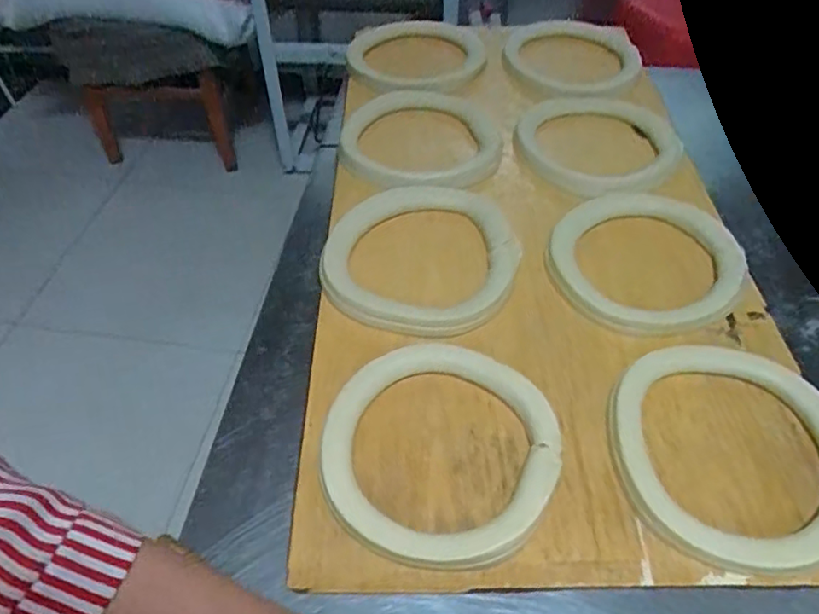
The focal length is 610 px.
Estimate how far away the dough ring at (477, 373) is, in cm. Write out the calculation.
Endpoints: (320, 456), (562, 456)
Real span: about 17.8 cm
Span in pixels = 562 - 320 = 242 px
Depth = focal length * real span / span in pixels = 610 * 17.8 / 242 = 44.9 cm
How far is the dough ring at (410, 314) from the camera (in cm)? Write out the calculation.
Endpoints: (320, 261), (520, 261)
Real span: about 18.9 cm
Span in pixels = 520 - 320 = 200 px
Depth = focal length * real span / span in pixels = 610 * 18.9 / 200 = 57.6 cm
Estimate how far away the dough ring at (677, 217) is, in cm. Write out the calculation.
Endpoints: (547, 262), (747, 263)
Real span: about 18.9 cm
Span in pixels = sqrt((747 - 547)^2 + (263 - 262)^2) = 200 px
Depth = focal length * real span / span in pixels = 610 * 18.9 / 200 = 57.6 cm
